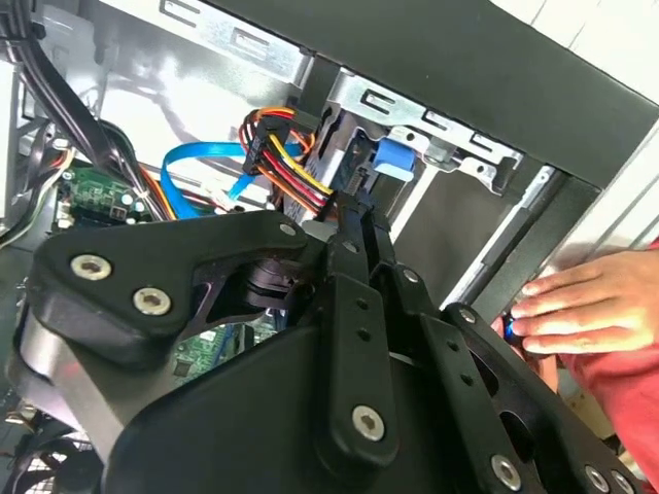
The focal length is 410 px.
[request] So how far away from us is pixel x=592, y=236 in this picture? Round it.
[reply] 16 in
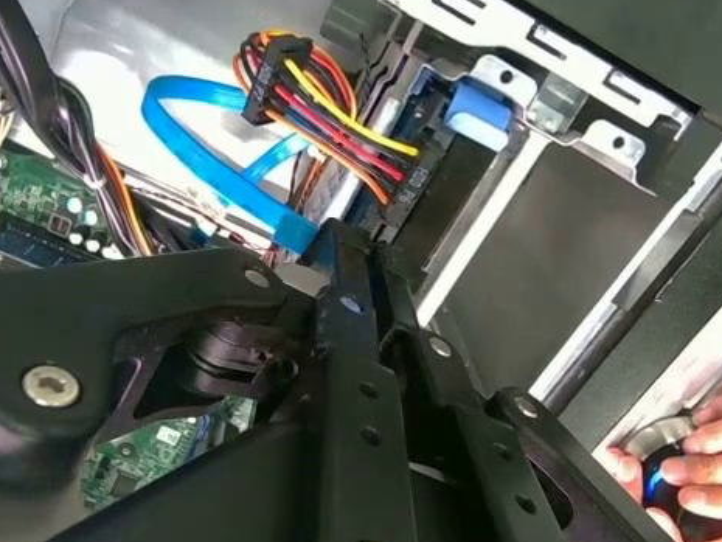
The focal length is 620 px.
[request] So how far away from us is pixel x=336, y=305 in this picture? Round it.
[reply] 5 in
